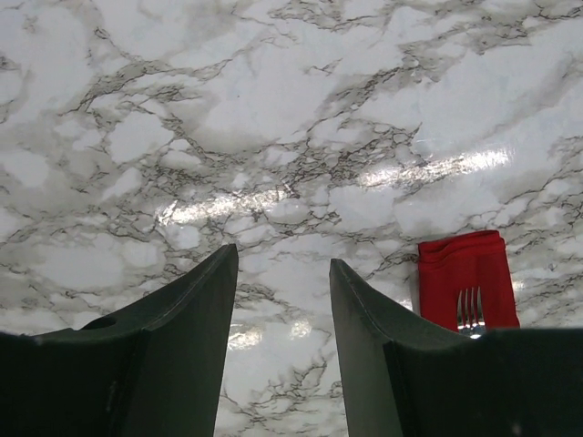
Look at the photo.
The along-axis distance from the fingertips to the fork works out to 5.4 cm.
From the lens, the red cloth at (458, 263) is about 30.2 cm away.
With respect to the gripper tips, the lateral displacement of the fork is 16.0 cm to the right.
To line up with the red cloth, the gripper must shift right.
